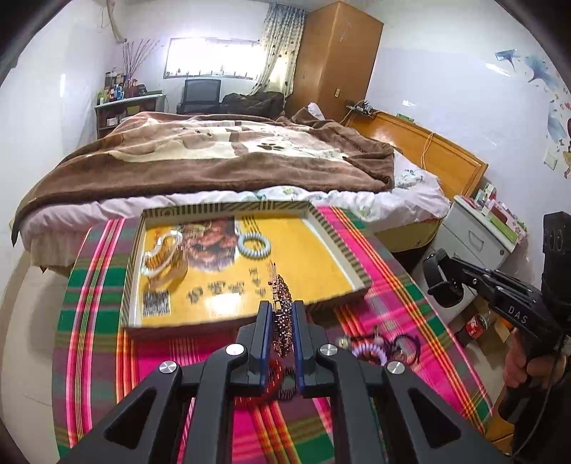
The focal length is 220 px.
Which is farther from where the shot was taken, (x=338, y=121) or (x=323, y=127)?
(x=338, y=121)

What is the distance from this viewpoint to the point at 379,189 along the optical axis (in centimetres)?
86.5

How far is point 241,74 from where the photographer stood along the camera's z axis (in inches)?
77.66

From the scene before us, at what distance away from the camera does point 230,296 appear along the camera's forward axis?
27.1cm

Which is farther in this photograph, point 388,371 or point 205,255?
point 205,255

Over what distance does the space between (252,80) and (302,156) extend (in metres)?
1.969

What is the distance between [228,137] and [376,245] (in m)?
0.940

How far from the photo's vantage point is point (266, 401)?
0.602ft

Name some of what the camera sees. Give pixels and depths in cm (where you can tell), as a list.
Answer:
- lilac coil tie (373, 349)
- brown blanket (214, 157): 75.3 cm
- brown beaded bracelet (282, 303)
- yellow tray (321, 250): 38.2 cm
- light blue coil hair tie (254, 246)
- red beaded bracelet (275, 378)

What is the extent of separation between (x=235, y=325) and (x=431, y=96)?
1.955 meters

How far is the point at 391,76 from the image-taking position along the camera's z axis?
4.530ft

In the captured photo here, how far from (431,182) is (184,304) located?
132.3 cm

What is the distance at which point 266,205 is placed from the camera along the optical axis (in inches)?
16.38

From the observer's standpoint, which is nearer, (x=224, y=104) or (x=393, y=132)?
(x=393, y=132)

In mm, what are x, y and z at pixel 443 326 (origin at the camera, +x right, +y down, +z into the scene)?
(281, 134, 293)

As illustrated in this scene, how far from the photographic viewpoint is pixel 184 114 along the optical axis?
6.290ft

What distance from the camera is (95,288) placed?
224mm

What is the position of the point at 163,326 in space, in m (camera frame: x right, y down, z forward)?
(-0.120, 0.077, 0.189)
